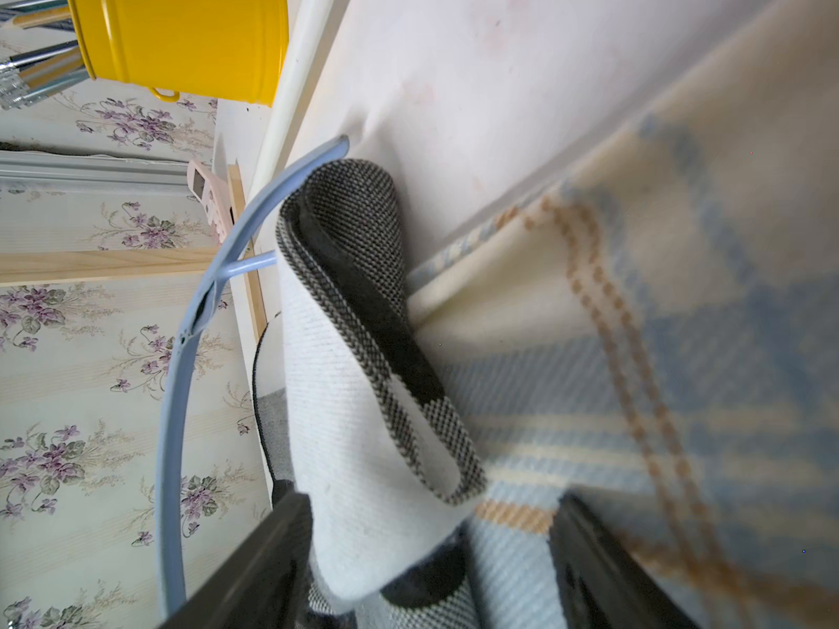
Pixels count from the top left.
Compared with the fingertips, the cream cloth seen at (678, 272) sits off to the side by 5 centimetres right.
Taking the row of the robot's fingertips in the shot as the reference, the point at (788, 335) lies above it.
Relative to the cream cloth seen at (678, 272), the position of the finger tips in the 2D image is lower.
